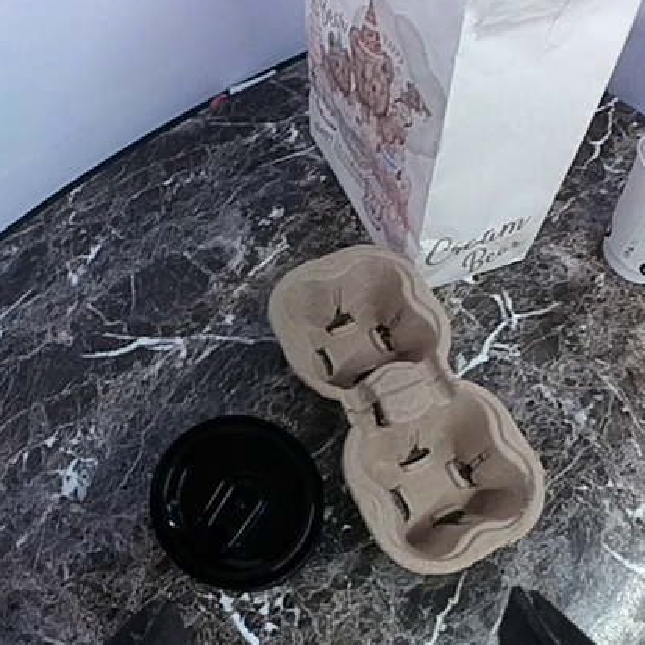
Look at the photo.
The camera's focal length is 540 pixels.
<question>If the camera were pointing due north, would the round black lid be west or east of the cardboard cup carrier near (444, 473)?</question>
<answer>west</answer>
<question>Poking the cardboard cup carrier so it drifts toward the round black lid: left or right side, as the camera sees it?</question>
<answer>right</answer>
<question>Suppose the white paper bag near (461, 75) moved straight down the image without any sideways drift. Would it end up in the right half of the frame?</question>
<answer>yes</answer>
